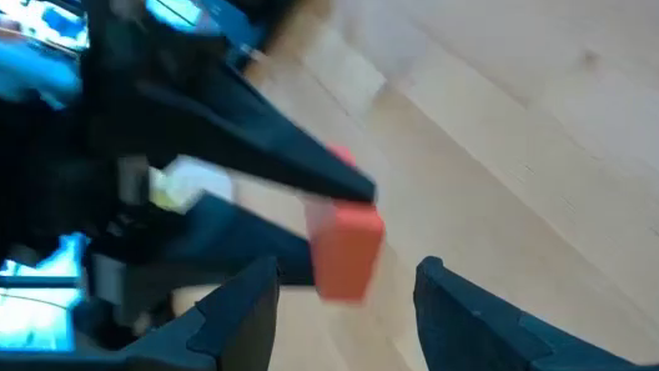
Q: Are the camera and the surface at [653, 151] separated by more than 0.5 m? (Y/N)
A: N
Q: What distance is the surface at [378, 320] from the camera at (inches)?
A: 13.1 in
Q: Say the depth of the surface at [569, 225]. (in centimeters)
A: 25.8 cm
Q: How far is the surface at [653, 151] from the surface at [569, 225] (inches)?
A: 2.3 in
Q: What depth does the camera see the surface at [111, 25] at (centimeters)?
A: 12.0 cm
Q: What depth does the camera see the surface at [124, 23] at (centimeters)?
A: 12.1 cm
